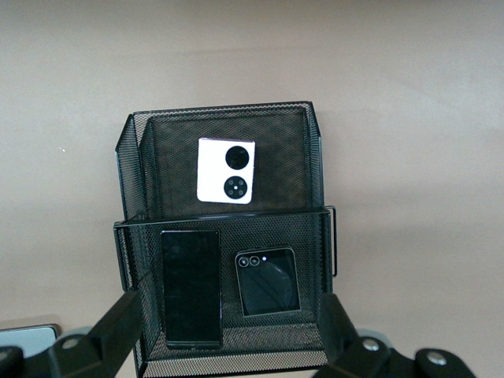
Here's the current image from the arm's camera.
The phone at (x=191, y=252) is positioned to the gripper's left.
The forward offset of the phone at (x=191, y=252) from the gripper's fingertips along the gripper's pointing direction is 20cm.
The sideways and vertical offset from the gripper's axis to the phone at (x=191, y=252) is 6cm left and 4cm down.
